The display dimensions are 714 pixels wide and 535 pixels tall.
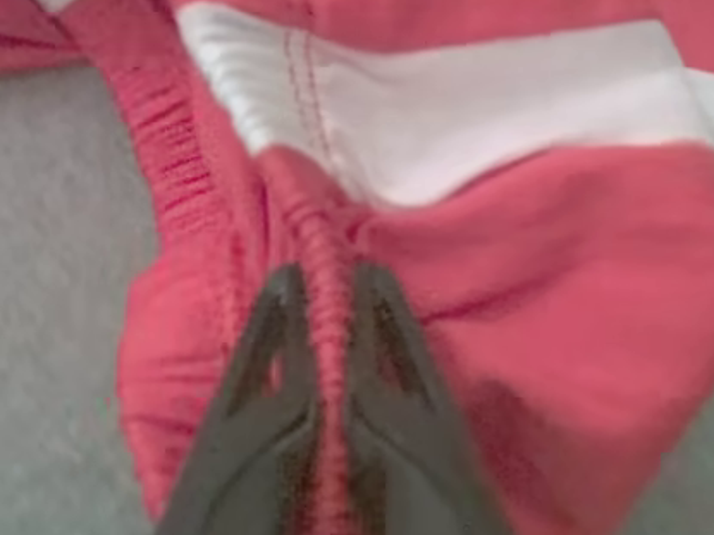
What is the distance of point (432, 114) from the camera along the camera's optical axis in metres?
0.12

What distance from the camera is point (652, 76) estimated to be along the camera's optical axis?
127 mm

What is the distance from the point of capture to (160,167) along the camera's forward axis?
14.8cm

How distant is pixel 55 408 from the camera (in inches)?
4.99

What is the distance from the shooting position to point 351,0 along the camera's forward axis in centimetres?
12.1

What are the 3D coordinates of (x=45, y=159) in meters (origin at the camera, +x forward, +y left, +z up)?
(0.151, 0.057, 0.020)

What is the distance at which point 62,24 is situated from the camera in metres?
0.16

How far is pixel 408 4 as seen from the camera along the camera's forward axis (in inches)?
4.86

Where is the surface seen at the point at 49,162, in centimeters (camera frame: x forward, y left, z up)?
(15.1, 5.6, 1.9)

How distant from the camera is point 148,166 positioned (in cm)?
15.0

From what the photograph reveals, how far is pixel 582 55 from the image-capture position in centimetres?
12.7

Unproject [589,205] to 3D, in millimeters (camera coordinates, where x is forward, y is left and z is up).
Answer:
(116, -32, 9)
